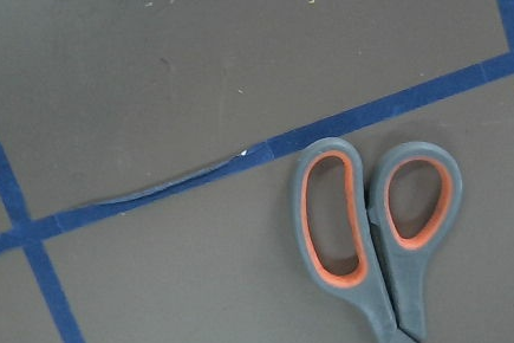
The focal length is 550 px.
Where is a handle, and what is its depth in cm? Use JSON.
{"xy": [360, 286], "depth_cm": 26.1}
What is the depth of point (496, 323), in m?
0.268
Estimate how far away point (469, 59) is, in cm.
24.5
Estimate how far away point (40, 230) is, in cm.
25.4
